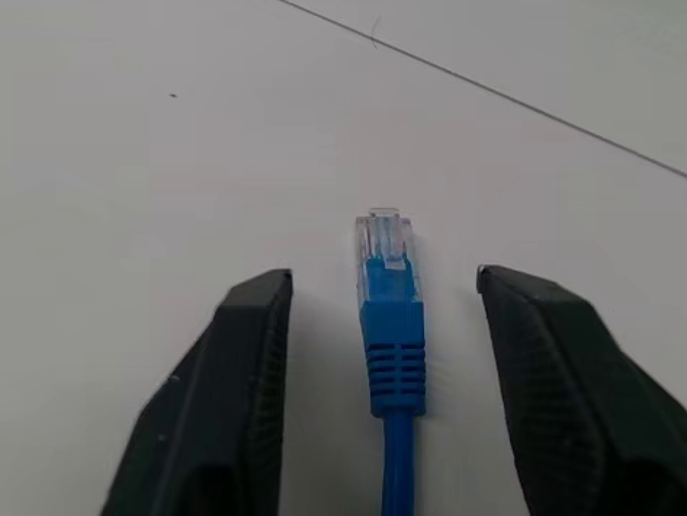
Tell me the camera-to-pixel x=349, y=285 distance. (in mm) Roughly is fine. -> I'd say 117 millimeters.
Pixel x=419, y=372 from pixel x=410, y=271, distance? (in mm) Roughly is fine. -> About 20 millimeters apart.
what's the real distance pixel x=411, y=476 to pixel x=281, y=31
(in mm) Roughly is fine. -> That's roughly 135 millimeters.
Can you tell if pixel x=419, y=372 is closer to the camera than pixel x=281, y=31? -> Yep.
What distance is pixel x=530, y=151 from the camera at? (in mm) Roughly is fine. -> Close to 156 millimeters.
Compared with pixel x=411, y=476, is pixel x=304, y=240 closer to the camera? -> Nope.
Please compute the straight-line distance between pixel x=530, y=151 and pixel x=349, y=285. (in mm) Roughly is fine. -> It's about 72 millimeters.
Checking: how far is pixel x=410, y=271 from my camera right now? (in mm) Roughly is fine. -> Maybe 110 millimeters.
